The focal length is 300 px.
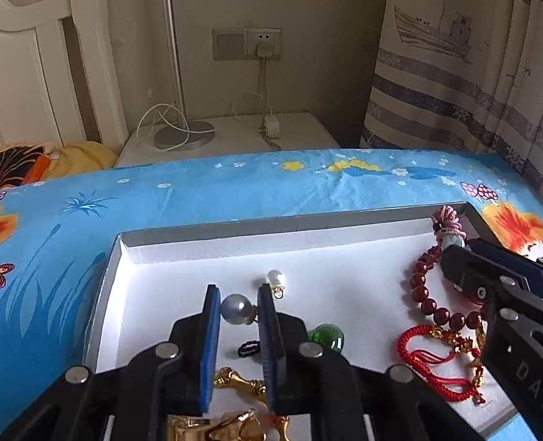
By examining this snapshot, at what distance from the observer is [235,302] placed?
11.3 cm

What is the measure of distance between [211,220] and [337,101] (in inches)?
28.45

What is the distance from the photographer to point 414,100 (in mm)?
503

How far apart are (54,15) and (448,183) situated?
0.88 metres

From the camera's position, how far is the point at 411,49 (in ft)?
1.52

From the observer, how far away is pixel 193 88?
722 millimetres

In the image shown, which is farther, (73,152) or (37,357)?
(73,152)

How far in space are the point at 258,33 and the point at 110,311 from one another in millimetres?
744

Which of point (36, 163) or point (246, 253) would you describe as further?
point (36, 163)

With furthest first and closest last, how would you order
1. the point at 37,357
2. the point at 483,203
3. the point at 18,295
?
the point at 483,203 > the point at 18,295 > the point at 37,357

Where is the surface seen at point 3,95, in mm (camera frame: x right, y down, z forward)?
(-757, -371, 528)

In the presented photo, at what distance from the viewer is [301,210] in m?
0.26

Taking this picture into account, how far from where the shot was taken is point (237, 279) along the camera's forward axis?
0.649ft

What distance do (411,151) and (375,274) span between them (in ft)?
0.76

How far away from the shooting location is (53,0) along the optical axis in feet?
1.36

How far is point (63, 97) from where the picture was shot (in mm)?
604

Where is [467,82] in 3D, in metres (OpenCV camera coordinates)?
(0.410, -0.276, 0.458)

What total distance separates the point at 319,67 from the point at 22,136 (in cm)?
90.1

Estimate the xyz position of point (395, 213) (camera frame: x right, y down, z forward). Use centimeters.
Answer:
(9.7, -0.5, 21.9)

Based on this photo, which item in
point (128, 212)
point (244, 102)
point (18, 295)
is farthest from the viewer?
point (244, 102)

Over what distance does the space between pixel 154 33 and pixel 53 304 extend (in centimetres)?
70.6

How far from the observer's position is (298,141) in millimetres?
672

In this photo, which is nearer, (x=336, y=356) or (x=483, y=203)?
(x=336, y=356)
